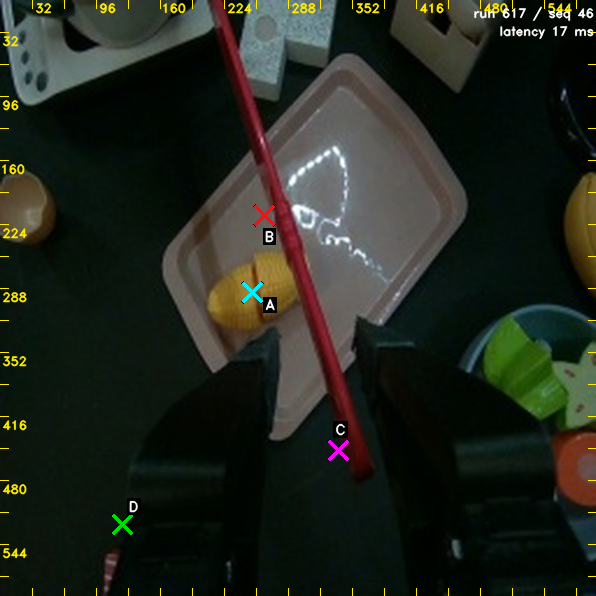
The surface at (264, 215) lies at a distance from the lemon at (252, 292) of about 3 inches.
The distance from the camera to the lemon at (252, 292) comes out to 11 inches.
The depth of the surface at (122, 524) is 11 inches.
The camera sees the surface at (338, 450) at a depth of 12 inches.
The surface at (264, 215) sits 13 inches from the camera.
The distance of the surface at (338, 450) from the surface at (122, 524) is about 7 inches.
